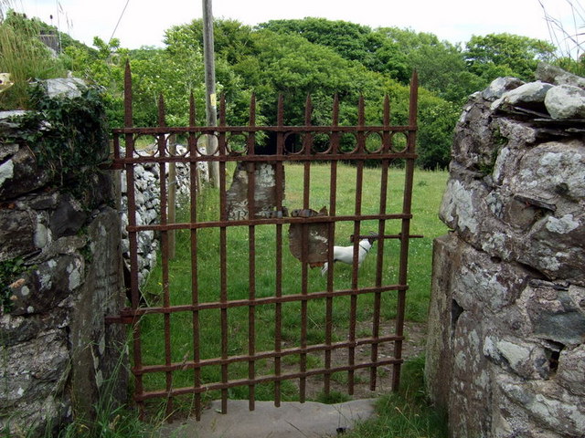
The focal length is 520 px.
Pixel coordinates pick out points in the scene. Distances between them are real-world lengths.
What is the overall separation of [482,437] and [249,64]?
1151 inches

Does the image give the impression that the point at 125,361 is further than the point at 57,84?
Yes

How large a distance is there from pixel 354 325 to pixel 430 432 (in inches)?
33.7

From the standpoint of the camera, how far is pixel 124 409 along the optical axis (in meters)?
3.53

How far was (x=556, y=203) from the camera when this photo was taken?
2344 mm

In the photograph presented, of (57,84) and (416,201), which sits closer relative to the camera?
(57,84)

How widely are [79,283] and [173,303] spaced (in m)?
2.70

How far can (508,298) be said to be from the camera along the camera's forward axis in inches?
103

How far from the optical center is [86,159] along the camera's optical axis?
2.85 metres

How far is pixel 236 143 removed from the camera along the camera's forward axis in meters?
15.7

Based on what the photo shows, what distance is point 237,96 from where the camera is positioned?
993 inches

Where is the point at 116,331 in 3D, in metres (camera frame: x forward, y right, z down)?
(3.44, -1.16, 0.74)

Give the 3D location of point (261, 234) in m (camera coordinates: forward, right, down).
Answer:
(8.61, -0.50, 0.25)

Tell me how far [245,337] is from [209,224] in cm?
186

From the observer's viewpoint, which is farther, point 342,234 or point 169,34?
point 169,34

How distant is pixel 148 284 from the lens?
19.4ft

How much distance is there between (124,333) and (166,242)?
2.53 ft

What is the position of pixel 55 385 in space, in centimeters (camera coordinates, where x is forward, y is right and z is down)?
(257, -117, 82)

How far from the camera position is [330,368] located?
377 cm

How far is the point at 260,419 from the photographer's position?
3.57 m

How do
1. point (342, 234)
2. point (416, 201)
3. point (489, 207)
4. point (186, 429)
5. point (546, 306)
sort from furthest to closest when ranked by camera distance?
1. point (416, 201)
2. point (342, 234)
3. point (186, 429)
4. point (489, 207)
5. point (546, 306)

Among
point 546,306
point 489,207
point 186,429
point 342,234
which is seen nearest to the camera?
point 546,306

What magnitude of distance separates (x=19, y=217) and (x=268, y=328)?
3.08 metres
